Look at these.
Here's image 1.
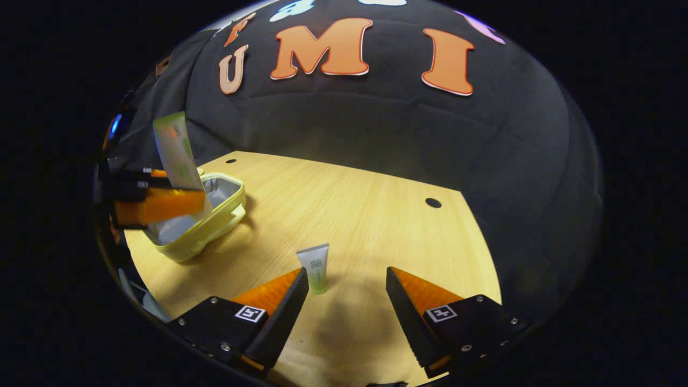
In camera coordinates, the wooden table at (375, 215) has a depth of 0.412 m.
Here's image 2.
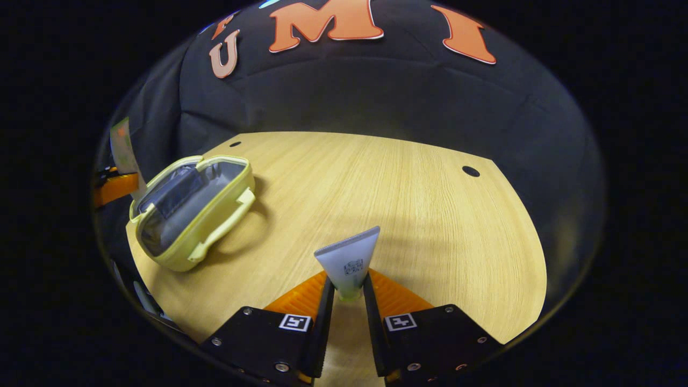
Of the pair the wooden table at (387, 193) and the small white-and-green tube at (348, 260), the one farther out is the wooden table.
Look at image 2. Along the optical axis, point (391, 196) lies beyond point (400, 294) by 0.217 m.
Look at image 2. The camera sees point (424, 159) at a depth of 0.417 m.
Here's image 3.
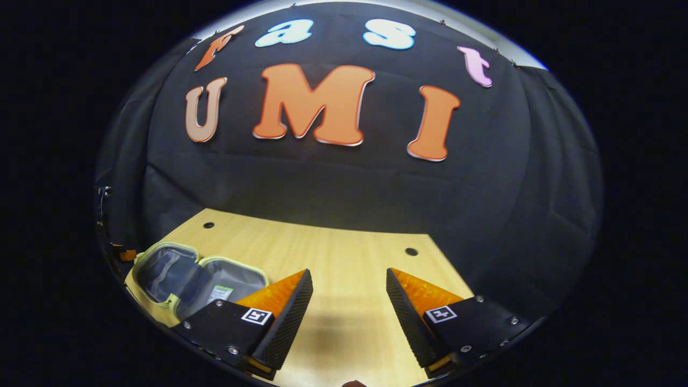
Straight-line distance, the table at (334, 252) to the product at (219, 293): 0.397 m.
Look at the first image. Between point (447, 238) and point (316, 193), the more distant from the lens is point (316, 193).
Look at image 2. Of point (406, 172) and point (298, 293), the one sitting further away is point (406, 172).
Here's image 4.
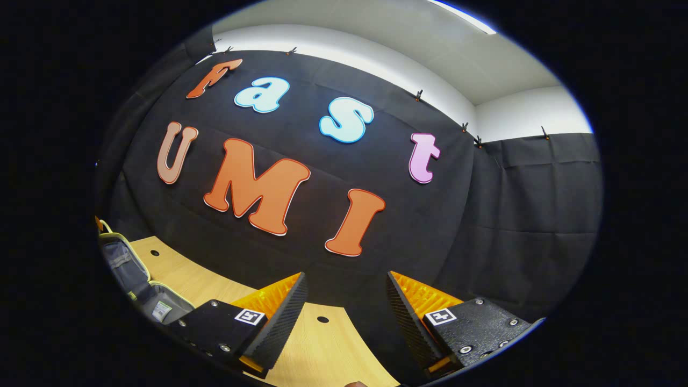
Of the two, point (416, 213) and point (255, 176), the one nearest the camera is point (255, 176).
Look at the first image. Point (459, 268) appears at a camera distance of 0.273 m.
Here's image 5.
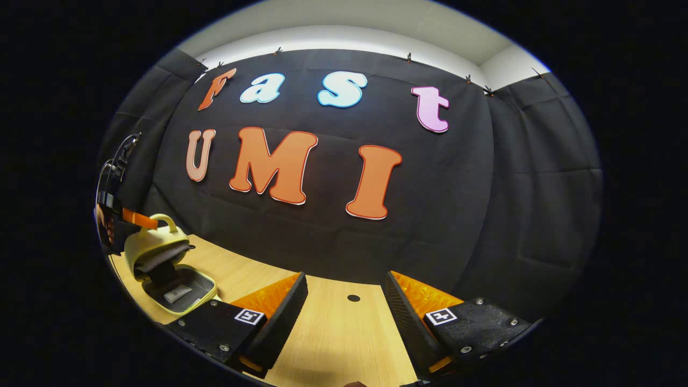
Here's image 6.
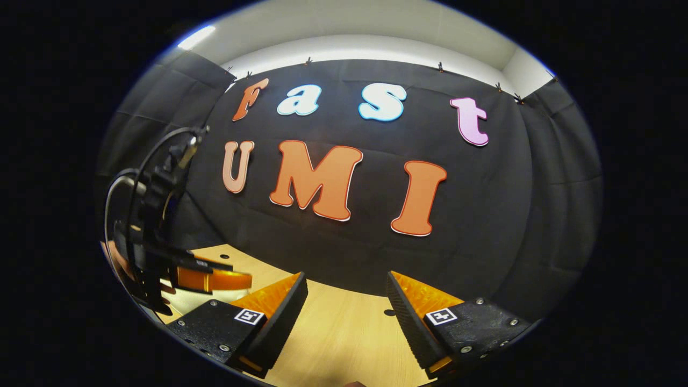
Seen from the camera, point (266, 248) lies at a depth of 0.744 m.
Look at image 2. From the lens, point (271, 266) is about 0.207 m away.
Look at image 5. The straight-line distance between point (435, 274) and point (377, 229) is 0.398 m.
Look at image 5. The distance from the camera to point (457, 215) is 0.616 m.
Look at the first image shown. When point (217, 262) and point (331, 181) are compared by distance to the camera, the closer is point (217, 262).
